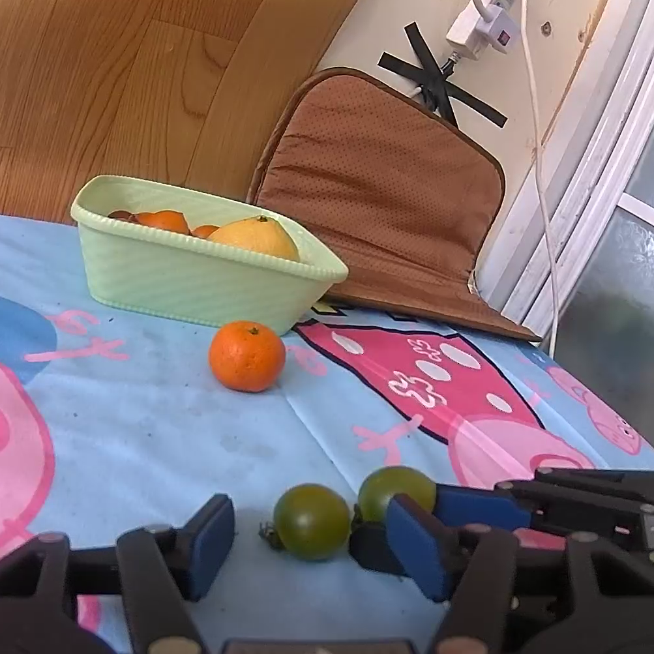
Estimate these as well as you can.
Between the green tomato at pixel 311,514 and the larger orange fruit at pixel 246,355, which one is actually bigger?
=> The larger orange fruit.
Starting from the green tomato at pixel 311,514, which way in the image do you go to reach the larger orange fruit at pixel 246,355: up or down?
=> Up.
